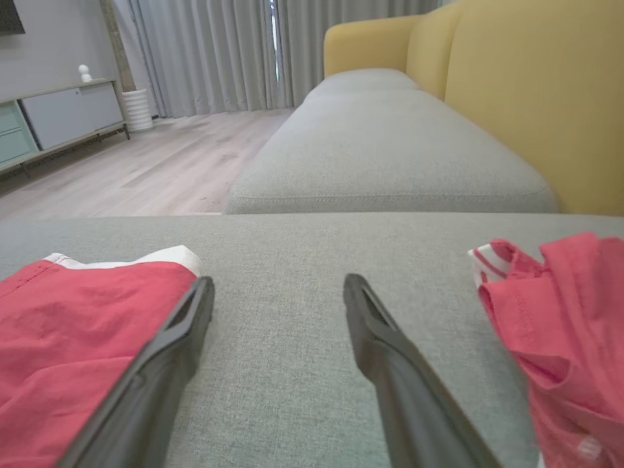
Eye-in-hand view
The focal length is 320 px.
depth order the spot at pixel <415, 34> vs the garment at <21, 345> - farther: the spot at pixel <415, 34>
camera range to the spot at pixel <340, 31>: 2.47 m
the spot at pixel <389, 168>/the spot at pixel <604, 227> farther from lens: the spot at pixel <389, 168>
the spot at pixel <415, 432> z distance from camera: 0.06 m
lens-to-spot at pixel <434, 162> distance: 0.57 m
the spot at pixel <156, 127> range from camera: 3.23 m
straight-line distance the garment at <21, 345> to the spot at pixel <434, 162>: 0.58 m
